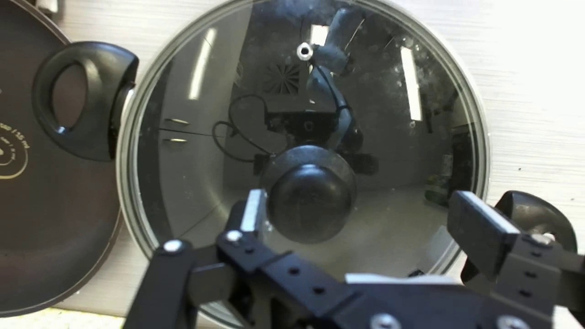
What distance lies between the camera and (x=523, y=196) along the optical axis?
0.784 ft

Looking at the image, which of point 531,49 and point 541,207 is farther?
point 531,49

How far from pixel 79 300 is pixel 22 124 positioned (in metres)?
0.202

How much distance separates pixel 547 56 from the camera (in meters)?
0.318

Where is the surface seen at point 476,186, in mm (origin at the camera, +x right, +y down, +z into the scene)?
(118, 13, 218)

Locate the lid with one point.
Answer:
[388, 151]

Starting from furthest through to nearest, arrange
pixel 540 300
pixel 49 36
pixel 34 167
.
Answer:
pixel 34 167 → pixel 49 36 → pixel 540 300

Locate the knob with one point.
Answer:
(311, 203)

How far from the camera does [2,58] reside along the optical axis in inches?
12.44

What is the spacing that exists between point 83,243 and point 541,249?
1.279 ft

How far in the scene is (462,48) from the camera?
12.57 inches

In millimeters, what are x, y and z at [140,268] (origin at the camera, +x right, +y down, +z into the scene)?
(-170, 114, 370)

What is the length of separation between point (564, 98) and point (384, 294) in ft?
1.141

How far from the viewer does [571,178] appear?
34.2cm

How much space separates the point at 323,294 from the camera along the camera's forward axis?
85mm

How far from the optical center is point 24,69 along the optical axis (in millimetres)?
317

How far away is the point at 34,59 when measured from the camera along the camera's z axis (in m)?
0.310

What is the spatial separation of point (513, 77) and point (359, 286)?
0.322 meters
